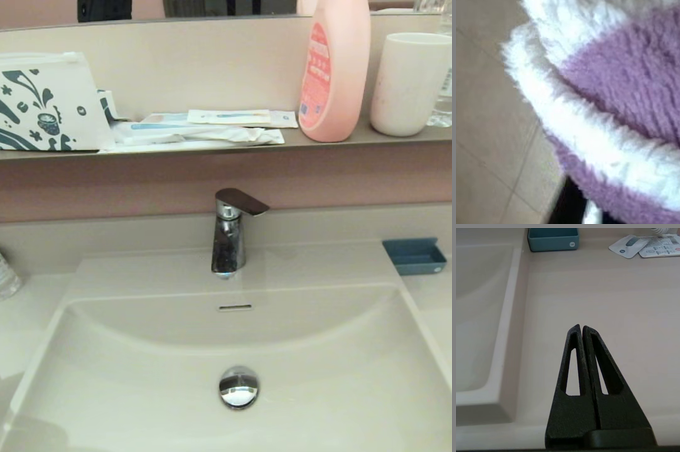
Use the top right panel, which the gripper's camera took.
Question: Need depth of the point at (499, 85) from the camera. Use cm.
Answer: 140.3 centimeters

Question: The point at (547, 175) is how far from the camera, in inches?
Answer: 53.0 inches

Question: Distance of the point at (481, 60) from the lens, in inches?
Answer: 56.3 inches

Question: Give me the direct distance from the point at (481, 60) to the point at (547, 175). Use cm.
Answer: 36.4 centimeters

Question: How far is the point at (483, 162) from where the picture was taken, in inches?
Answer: 58.8 inches

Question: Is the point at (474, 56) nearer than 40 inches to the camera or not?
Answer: no

